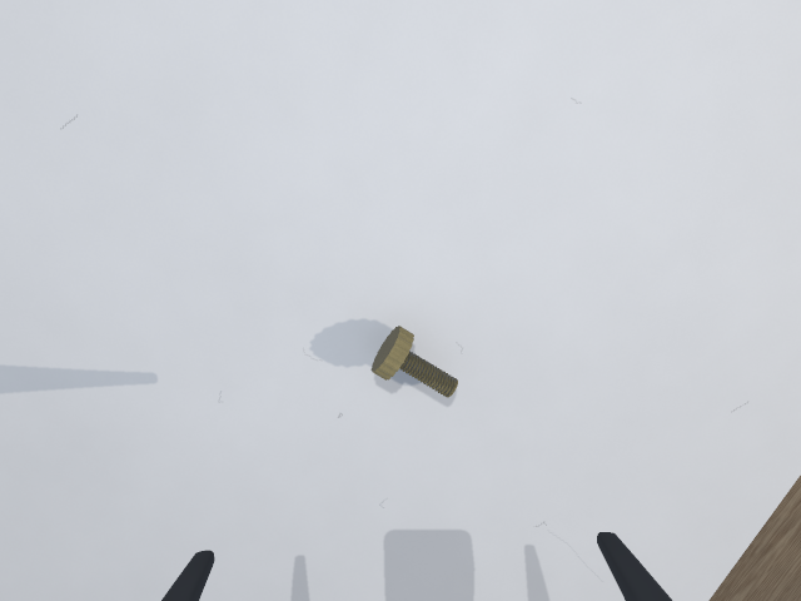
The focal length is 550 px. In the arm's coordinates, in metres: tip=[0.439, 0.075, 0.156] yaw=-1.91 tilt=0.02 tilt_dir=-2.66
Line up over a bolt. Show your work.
Bolt: pixel (419, 368)
Spot straight below the gripper: (396, 378)
Gap right in the picture ≈ 0.009 m
Gap up in the picture ≈ 0.008 m
Picture right, in the arm's axes = (cos(yaw), sin(yaw)) = (cos(-1.91), sin(-1.91)) = (-0.333, -0.943)
Picture up, in the arm's axes = (-sin(yaw), cos(yaw)) = (0.943, -0.333)
Move = gap right * picture right + gap up * picture up = 0.009 * (-0.333, -0.943) + 0.008 * (0.943, -0.333) = (0.005, -0.011) m
Target = tip + move = (0.439, 0.075) + (0.005, -0.011) = (0.444, 0.064) m
Distance to move = sqrt(0.005^2 + (-0.011)^2) = 0.012 m
Already lined up (within 0.02 m)? 0.012 < 0.02, so yes
